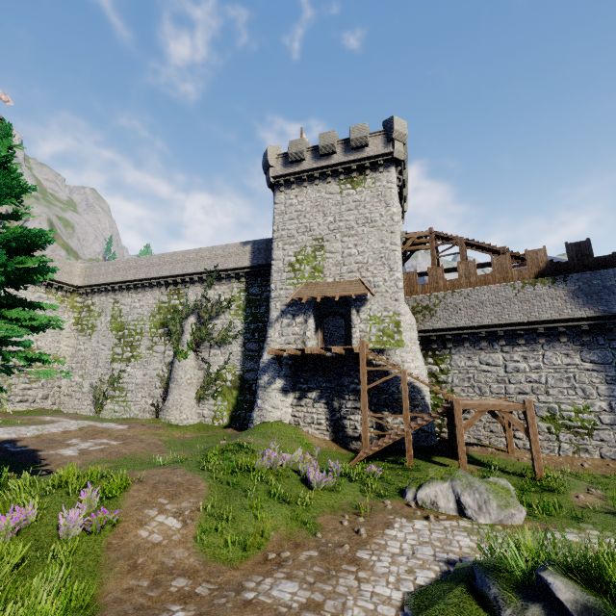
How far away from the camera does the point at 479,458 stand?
16.0m

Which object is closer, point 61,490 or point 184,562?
point 184,562

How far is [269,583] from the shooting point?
6.48 metres

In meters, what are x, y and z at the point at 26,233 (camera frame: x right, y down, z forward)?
(-7.98, -2.11, 8.73)

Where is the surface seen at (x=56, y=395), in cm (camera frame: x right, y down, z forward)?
(-2563, 887, 3136)

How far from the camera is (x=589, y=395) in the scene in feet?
54.9

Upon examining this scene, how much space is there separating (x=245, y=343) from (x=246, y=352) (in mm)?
846

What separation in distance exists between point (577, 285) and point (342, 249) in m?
14.1

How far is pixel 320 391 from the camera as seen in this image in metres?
21.1

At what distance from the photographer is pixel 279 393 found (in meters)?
21.4

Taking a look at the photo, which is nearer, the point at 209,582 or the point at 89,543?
the point at 209,582

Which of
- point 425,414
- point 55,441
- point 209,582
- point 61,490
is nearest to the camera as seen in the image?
point 209,582

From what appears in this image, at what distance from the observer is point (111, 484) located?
915cm

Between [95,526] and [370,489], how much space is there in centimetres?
889

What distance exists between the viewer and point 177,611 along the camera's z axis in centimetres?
550

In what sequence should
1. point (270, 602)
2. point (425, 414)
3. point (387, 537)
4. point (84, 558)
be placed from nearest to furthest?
point (270, 602)
point (84, 558)
point (387, 537)
point (425, 414)

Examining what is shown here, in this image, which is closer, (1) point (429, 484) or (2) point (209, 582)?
(2) point (209, 582)

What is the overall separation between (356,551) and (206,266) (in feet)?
85.7

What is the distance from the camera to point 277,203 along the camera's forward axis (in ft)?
83.5

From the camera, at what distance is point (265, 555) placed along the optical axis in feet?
25.4

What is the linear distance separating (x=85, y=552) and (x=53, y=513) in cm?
215

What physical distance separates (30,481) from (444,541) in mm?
12853

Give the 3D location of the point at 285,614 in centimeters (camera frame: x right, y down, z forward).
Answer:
(-41, 552, 554)
